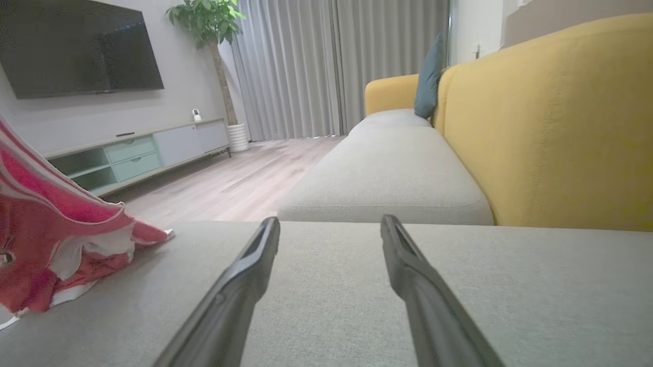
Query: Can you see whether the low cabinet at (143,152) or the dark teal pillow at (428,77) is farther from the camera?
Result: the low cabinet
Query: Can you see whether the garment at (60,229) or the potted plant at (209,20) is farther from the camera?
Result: the potted plant
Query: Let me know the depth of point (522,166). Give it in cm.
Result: approximately 49.2 cm
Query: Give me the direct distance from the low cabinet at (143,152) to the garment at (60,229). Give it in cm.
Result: approximately 223.1 cm
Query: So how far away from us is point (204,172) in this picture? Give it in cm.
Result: approximately 270.6 cm
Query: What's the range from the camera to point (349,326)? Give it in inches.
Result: approximately 10.0 in
